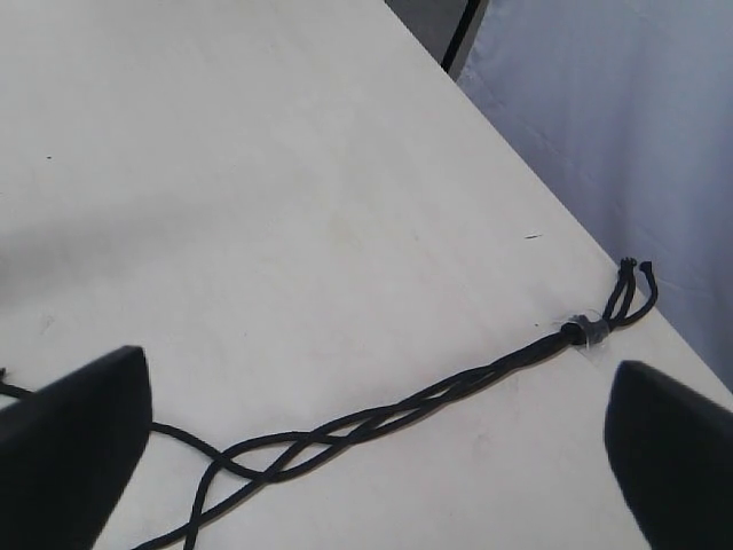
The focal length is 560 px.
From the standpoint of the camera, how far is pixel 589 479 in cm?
48.2

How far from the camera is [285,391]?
457 mm

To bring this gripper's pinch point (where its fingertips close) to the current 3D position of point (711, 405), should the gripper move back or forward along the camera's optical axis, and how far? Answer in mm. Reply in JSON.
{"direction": "back", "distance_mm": 22}

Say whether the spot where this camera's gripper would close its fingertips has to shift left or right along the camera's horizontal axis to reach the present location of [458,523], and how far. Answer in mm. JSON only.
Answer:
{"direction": "right", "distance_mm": 69}

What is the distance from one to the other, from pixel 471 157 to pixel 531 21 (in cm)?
47.4

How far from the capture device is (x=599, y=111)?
939mm

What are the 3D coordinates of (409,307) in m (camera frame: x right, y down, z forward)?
(0.042, 0.052, 0.534)

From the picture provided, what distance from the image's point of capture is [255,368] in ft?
1.514

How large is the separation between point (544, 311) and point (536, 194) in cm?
16.5

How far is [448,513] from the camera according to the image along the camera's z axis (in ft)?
1.430

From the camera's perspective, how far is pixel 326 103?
2.204 feet

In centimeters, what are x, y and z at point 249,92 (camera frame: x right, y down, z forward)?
(-13.3, -18.4, 64.9)

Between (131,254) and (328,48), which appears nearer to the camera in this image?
(131,254)

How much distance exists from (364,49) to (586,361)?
0.477 m

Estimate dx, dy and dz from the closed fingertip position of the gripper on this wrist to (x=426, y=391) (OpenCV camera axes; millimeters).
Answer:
(51, 85, 363)

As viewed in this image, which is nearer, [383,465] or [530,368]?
[383,465]

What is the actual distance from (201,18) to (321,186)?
28.9 cm

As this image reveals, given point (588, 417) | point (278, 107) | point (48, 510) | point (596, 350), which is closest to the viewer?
point (48, 510)

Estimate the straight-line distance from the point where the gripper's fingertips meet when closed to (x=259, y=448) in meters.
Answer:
0.336

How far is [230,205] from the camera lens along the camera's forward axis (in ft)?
1.803

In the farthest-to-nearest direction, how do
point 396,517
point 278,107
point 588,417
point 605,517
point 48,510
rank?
point 278,107 → point 588,417 → point 605,517 → point 396,517 → point 48,510

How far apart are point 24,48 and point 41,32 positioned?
0.032m

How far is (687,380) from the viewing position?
0.572 m

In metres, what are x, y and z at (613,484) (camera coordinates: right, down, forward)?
(0.211, 0.197, 0.485)

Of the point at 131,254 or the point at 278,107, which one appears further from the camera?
the point at 278,107

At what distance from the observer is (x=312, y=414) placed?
45.2 cm

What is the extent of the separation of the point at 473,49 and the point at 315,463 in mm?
958
